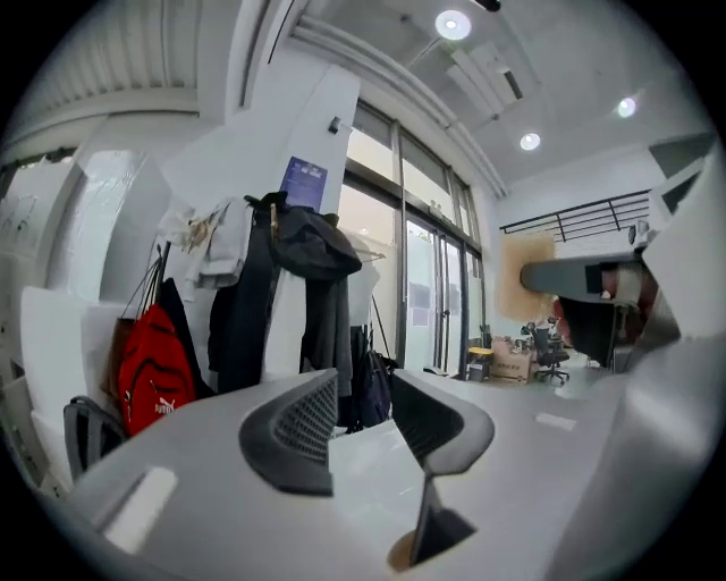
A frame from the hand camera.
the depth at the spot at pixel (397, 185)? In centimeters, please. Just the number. 208.7
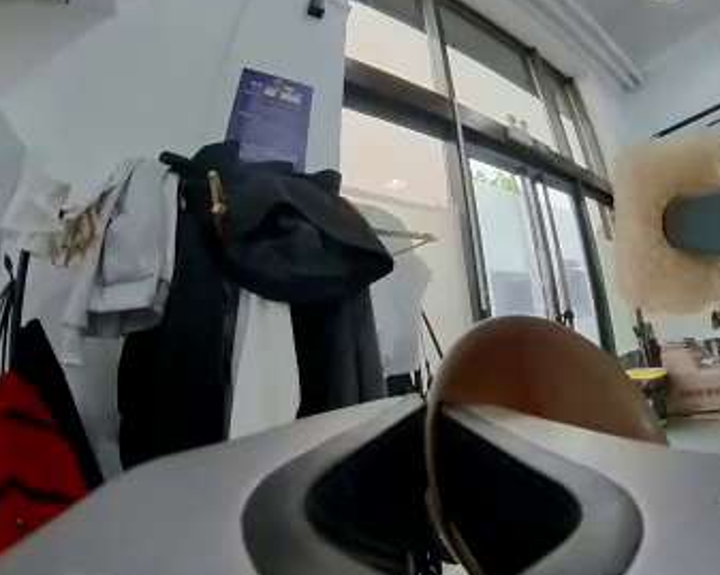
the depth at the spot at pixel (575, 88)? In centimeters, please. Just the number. 351.7
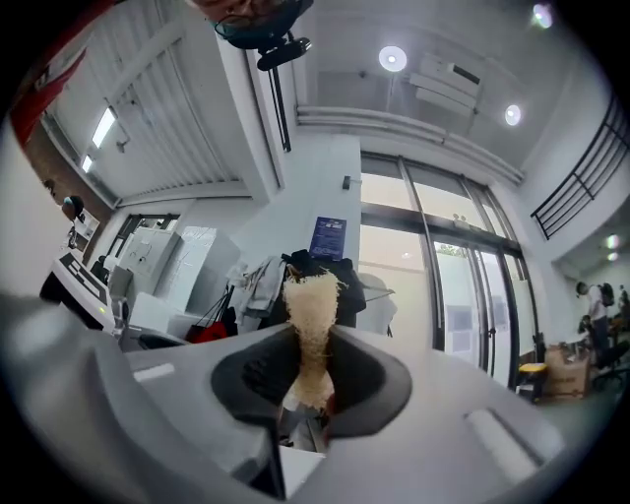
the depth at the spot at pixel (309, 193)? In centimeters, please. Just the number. 172.6
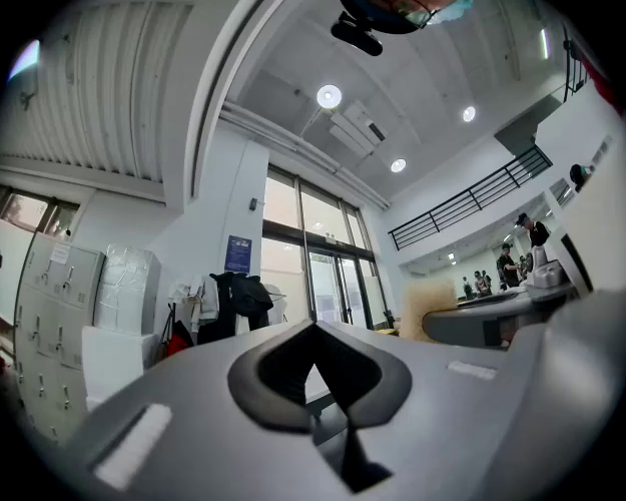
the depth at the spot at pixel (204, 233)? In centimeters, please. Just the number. 157.1
